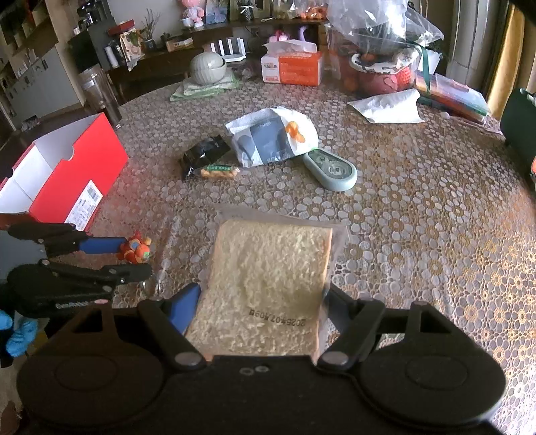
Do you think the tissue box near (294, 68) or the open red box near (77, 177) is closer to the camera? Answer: The open red box.
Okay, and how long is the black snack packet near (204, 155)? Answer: ~7.7 cm.
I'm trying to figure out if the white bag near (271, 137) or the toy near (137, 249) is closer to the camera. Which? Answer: The toy.
